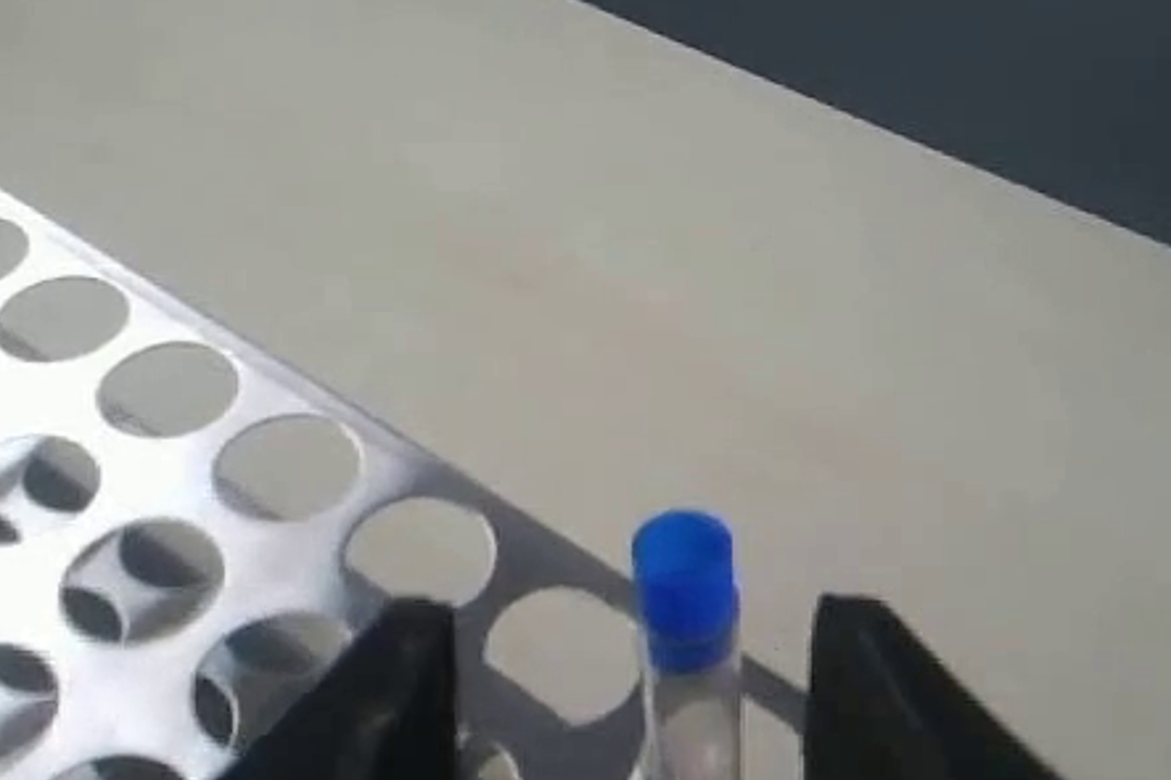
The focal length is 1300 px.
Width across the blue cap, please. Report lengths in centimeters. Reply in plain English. Roughly 1.1 centimeters.
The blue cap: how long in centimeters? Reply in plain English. 1.8 centimeters.
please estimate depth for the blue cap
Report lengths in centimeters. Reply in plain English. I'd say 14.7 centimeters.
